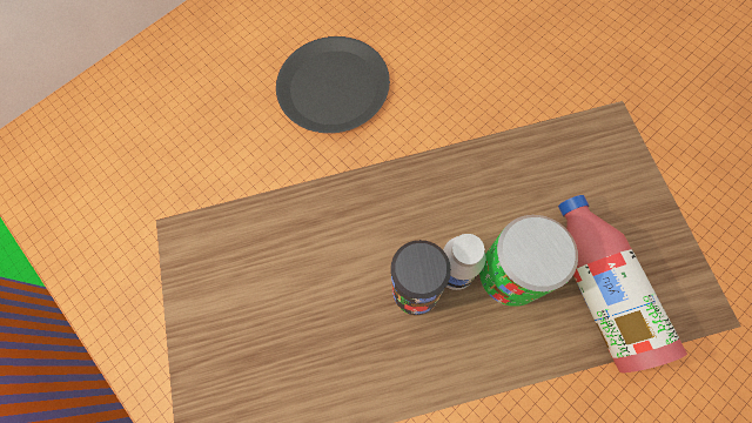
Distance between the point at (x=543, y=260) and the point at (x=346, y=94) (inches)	13.6
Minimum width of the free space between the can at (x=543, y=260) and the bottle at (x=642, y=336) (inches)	0.7
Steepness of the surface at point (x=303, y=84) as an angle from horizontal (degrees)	0
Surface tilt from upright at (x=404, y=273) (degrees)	90
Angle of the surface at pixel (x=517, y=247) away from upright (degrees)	90
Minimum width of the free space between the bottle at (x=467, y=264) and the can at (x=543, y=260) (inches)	0.2
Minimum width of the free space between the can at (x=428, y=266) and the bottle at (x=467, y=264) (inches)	0.2
